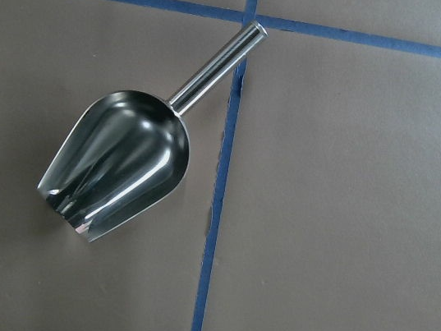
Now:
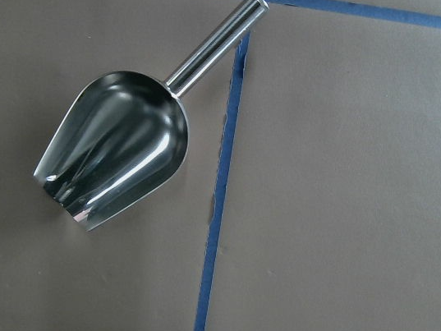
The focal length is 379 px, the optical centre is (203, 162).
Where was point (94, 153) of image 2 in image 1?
[96, 167]
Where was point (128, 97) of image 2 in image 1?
[132, 114]
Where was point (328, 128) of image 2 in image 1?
[319, 146]
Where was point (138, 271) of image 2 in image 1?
[136, 281]
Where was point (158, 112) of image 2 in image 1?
[161, 129]
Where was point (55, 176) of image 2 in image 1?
[58, 191]
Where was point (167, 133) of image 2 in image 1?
[168, 149]
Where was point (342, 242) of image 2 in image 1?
[331, 254]
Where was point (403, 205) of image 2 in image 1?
[389, 220]
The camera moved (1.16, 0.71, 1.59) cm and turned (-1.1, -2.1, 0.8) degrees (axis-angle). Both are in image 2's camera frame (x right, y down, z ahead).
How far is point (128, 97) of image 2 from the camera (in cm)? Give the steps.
In image 1: (132, 114)
Lens distortion: small
Without the rotation = (132, 114) rotated by (1.1, 2.1, -0.8) degrees = (145, 108)
Shift in x = 145 − 128 = 17 px
Pixels from centre = 145 − 203 = -58 px
Depth = (focal length × move right − pixels from centre × move ahead) / shift = (379 × 1.16 − (-58) × 1.59) / 17 = (439.64 − (-92.22)) / 17 = 531.86 / 17 = 31.3 cm
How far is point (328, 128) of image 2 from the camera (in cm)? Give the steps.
In image 1: (319, 146)
Lens distortion: small
Without the rotation = (319, 146) rotated by (1.1, 2.1, -0.8) degrees = (334, 137)
Shift in y = 137 − 128 = 9 px, too small to triangulate
Estimated depth ≈ 35.2 cm
